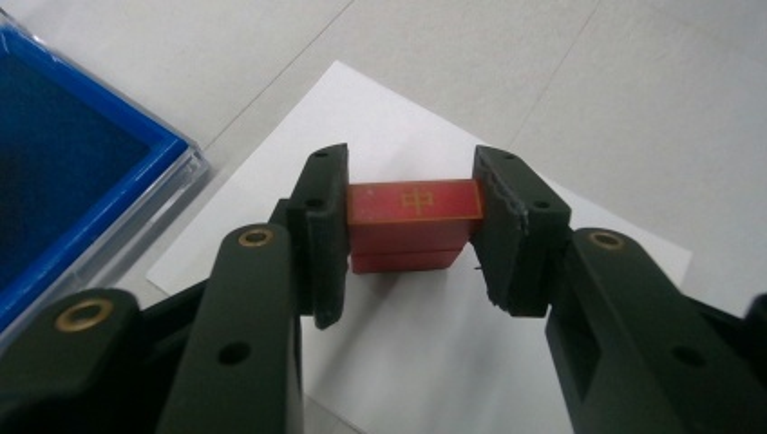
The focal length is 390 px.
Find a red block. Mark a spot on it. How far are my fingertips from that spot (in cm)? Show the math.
Where the fingertips would meet: pixel (400, 200), depth ≈ 10.8 cm
Red block: pixel (413, 219), depth ≈ 9.0 cm
Ahead = object depth − fingertip depth = 9.0 − 10.8 = -1.8 cm
Right of the fingertips ≈ 0.2 cm
Down from the fingertips ≈ 0.5 cm
Straight-line distance = √(ahead² + right² + down²) = √((-1.8)² + 0.2² + 0.5²) = 1.9 cm
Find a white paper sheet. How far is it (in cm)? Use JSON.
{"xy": [424, 366], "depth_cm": 11.9}
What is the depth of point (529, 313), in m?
0.089
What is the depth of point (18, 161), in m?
0.121
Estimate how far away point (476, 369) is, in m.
0.120
